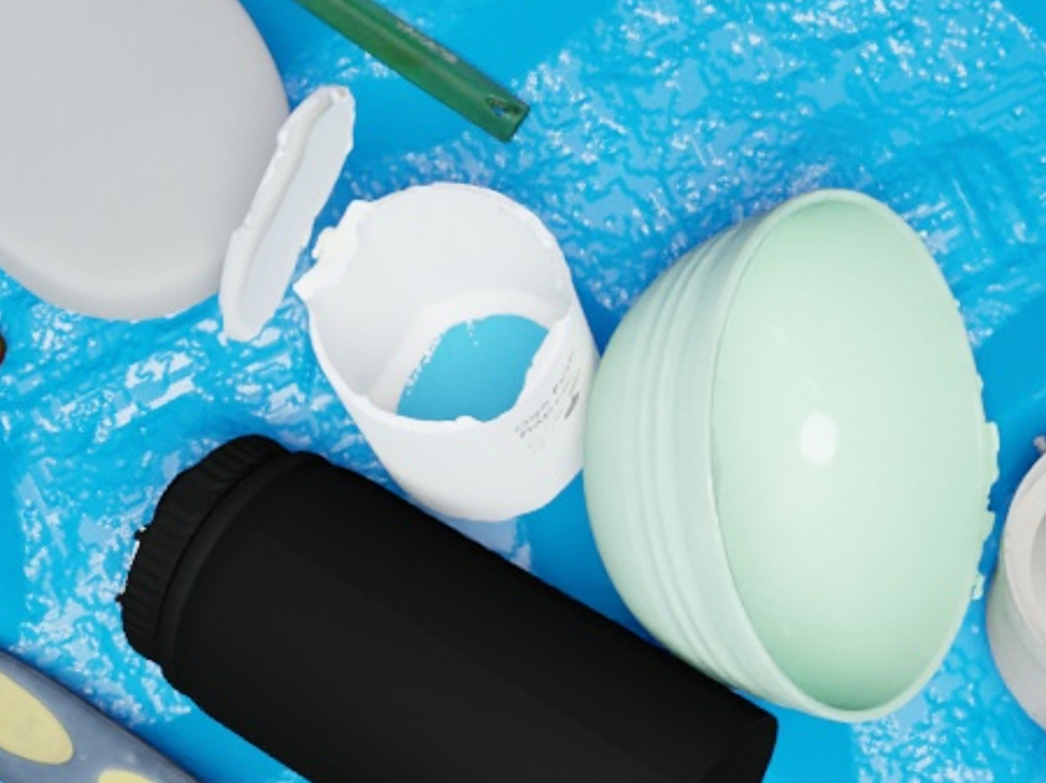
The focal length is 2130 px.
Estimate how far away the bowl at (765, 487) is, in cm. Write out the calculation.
Endpoints: (819, 188), (816, 716)
Actual span ≈ 15.5 cm
Span in pixels = sqrt((819 - 816)^2 + (716 - 188)^2) = 528 px
Distance from the camera = focal length * actual span / span in pixels = 2130 * 15.5 / 528 = 62.5 cm
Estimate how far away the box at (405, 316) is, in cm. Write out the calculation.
Endpoints: (259, 181), (580, 462)
Actual span ≈ 12.1 cm
Span in pixels = sqrt((580 - 259)^2 + (462 - 181)^2) = 427 px
Distance from the camera = focal length * actual span / span in pixels = 2130 * 12.1 / 427 = 60.4 cm
